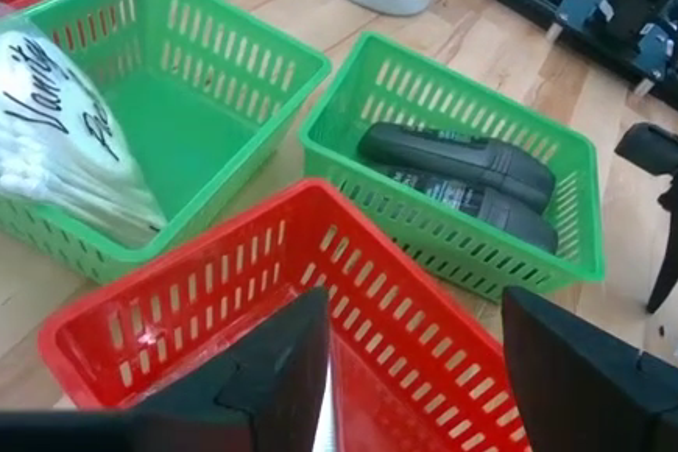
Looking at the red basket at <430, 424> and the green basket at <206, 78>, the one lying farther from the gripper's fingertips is the green basket.
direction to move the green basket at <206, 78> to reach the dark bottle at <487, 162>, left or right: right
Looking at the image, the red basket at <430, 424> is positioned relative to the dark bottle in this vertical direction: down.
